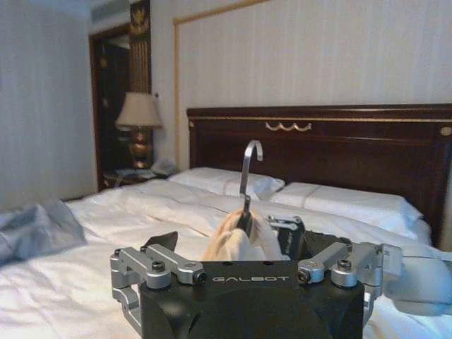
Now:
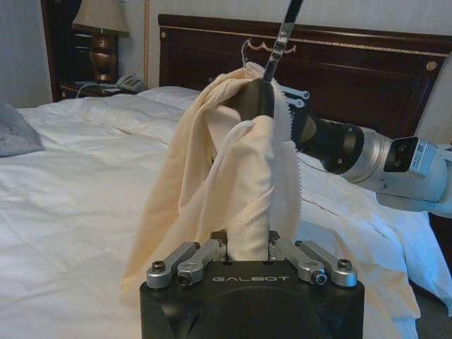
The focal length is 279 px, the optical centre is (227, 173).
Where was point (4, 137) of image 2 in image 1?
[54, 234]
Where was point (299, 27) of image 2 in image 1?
[311, 107]
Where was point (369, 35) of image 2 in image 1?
[378, 109]
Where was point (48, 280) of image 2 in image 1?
out of view
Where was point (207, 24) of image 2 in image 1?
[229, 113]
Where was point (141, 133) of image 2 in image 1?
[171, 219]
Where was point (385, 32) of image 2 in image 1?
[393, 105]
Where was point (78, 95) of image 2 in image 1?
[119, 184]
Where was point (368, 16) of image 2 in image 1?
[374, 93]
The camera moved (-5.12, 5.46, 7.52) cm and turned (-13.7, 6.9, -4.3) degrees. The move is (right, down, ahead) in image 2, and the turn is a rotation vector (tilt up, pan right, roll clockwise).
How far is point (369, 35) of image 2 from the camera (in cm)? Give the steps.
Same point in image 1: (378, 109)
Lens distortion: small
Without the rotation = (378, 109) rotated by (13.7, -6.9, 4.3) degrees = (354, 51)
Parallax in y = 51 - 35 = 16 px
Pixels from centre = 51 - 173 = -122 px
Depth = (focal length * move down - pixels from centre * move ahead) / parallax = (279 * 5.46 - (-122) * 7.52) / 16 = (1523.34 - (-917.44)) / 16 = 2440.78 / 16 = 152.5 cm
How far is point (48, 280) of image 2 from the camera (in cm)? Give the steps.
Same point in image 1: out of view, so can't triangulate
Estimated depth: about 45.3 cm
